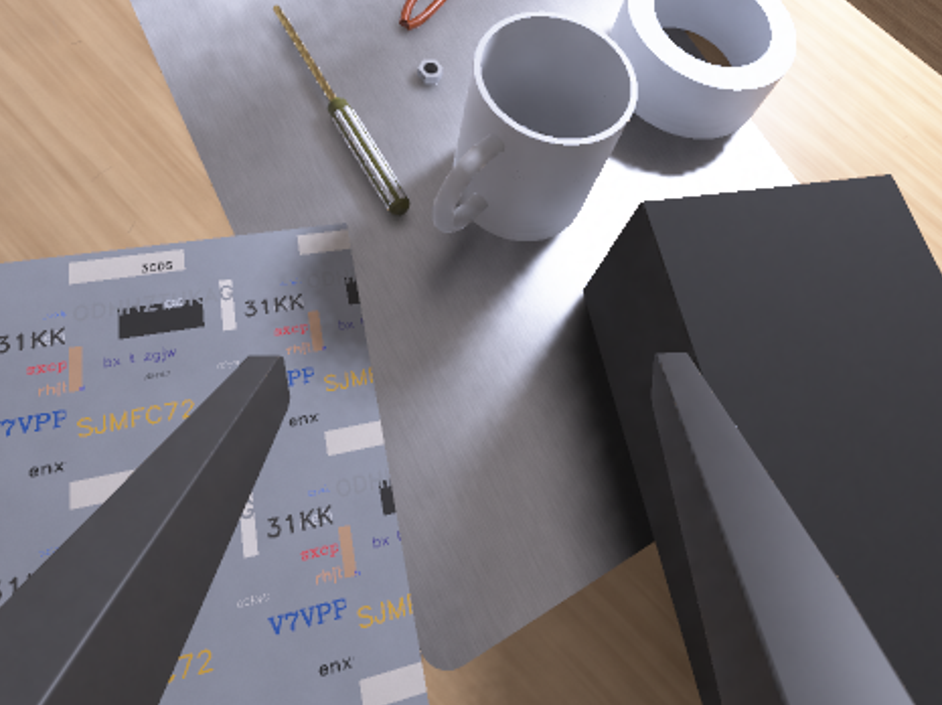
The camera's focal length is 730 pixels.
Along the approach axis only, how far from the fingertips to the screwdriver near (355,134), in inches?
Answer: 11.0 inches.
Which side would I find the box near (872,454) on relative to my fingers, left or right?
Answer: Right.
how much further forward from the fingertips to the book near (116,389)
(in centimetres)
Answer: 15.4 centimetres.
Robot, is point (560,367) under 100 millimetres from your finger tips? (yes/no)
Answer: No.
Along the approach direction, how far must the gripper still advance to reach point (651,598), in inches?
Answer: 5.2 inches.
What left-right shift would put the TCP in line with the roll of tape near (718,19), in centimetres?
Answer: Right 13.7 centimetres.
